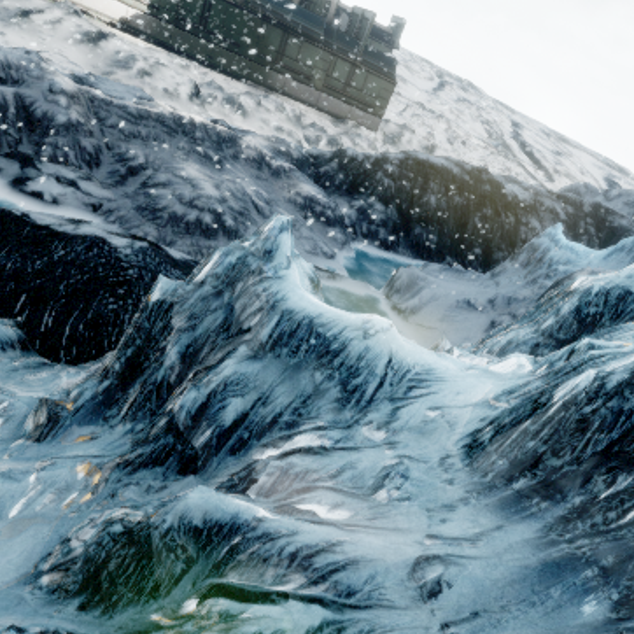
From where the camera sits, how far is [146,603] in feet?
7.99

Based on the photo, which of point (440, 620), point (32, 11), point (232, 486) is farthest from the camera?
point (32, 11)

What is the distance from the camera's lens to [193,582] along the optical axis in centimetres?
247

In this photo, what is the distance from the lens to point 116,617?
2456 mm

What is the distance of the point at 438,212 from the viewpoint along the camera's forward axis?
1962 cm

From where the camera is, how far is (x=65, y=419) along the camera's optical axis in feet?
13.6

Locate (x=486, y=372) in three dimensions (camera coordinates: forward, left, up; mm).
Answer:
(3394, -1056, -354)

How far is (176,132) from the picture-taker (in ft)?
48.7

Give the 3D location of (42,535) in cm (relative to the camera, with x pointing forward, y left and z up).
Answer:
(321, 157, -127)

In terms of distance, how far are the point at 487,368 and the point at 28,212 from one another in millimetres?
7458

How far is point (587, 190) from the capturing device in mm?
36708

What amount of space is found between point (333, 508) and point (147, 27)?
29031mm

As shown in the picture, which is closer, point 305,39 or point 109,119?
point 109,119

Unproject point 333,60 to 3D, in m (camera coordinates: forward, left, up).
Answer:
(29.61, -0.98, 12.24)

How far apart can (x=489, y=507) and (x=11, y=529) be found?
2.77 meters

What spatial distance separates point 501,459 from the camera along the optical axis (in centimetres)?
249

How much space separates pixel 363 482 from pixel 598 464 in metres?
1.13

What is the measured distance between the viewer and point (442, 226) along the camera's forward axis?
19557 mm

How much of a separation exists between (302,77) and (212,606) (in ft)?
99.2

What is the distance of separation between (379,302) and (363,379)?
425 inches

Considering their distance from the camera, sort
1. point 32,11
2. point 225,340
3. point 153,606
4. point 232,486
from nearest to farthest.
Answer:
point 153,606, point 232,486, point 225,340, point 32,11

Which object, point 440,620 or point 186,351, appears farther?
point 186,351

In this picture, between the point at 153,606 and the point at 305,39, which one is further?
the point at 305,39
